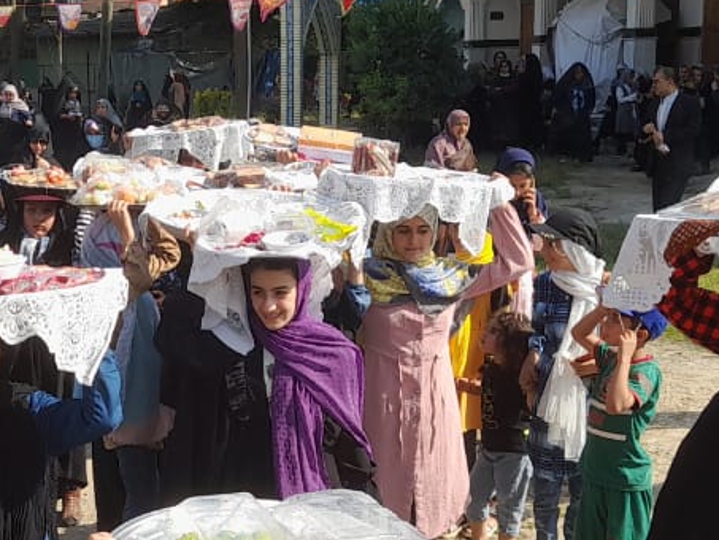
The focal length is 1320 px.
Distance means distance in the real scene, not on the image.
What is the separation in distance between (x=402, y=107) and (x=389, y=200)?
685 inches

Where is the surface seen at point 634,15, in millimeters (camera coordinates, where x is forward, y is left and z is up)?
(22645, -4496, 4199)

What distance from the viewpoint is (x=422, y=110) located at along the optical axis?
75.8 ft

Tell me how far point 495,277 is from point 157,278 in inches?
61.9

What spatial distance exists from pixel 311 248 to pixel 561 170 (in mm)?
16431

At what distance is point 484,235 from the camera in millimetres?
5958

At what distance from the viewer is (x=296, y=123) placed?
23.2 meters

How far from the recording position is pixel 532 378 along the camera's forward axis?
5669mm

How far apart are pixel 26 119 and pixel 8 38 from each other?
17.1 m

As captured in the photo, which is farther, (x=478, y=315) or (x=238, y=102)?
(x=238, y=102)

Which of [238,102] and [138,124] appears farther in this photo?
[138,124]

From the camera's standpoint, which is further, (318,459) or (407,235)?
(407,235)

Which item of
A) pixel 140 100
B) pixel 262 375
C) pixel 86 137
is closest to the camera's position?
pixel 262 375

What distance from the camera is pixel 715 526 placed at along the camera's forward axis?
2.65 metres

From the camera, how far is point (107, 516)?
5.95m

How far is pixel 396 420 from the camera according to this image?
5.30 metres

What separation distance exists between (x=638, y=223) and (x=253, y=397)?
5.09 ft

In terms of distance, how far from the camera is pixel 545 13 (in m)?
26.3

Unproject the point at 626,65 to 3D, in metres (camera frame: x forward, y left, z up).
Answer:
(22.69, -4.39, 3.37)

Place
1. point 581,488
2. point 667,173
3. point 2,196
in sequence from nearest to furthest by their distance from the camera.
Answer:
point 581,488 → point 2,196 → point 667,173

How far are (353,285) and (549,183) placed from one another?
544 inches

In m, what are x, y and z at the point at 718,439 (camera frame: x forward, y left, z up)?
(2.68, -0.70, -0.34)

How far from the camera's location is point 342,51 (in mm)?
26474
